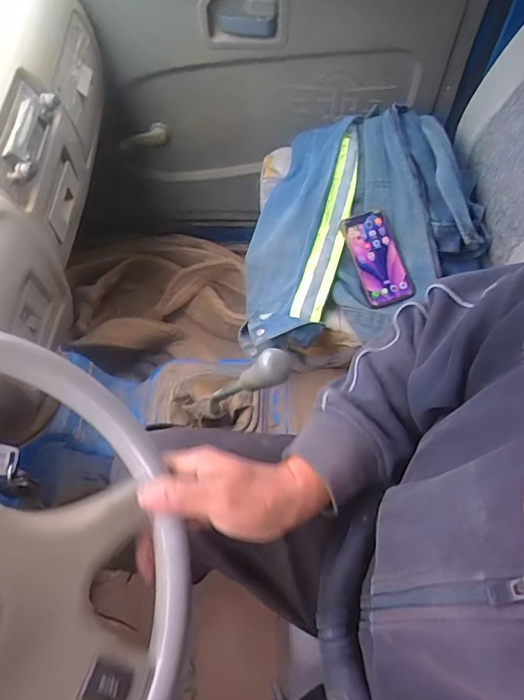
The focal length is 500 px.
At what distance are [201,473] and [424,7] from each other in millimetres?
756

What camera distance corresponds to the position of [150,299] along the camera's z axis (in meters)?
1.28

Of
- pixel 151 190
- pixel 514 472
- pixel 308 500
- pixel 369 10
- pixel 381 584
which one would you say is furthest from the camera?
pixel 151 190

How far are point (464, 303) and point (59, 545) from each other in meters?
0.40

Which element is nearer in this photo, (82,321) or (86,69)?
(86,69)

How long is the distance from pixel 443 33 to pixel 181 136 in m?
0.50

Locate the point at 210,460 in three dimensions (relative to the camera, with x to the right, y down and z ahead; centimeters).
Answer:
(-4.5, 9.7, 43.6)

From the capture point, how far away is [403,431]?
0.46 metres

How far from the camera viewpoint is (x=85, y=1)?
0.80 meters

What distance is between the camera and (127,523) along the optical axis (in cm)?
39.2

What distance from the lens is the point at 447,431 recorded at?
367 mm

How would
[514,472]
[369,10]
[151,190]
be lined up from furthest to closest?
1. [151,190]
2. [369,10]
3. [514,472]

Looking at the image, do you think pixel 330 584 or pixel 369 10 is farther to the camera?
pixel 369 10

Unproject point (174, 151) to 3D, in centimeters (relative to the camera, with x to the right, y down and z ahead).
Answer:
(-18.1, -41.3, 103.5)

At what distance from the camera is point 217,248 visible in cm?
125.3

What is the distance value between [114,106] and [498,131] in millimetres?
668

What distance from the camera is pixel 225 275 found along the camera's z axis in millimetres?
1214

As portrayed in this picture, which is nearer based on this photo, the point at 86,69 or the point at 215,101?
the point at 86,69

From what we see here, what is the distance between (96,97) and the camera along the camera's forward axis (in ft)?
2.70

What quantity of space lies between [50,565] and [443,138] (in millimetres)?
790

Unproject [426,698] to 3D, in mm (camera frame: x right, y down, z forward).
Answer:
(94, 200, 286)

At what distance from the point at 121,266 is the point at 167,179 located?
0.24 meters

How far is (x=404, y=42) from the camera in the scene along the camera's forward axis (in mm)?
798
